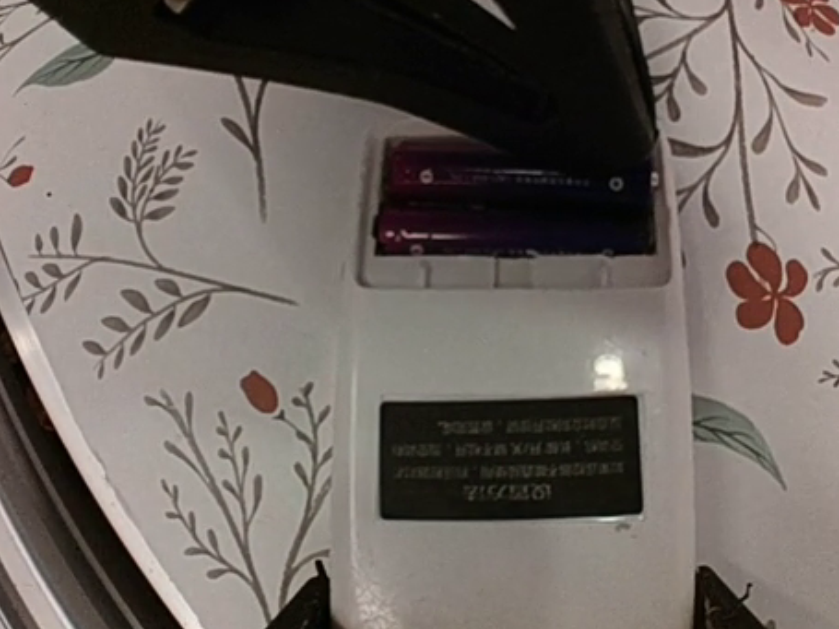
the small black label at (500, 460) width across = 1.7 centimeters
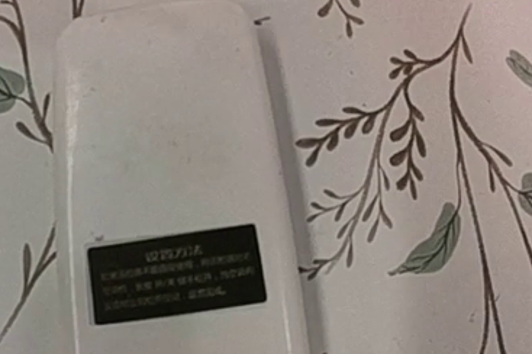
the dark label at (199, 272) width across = 1.7 centimeters
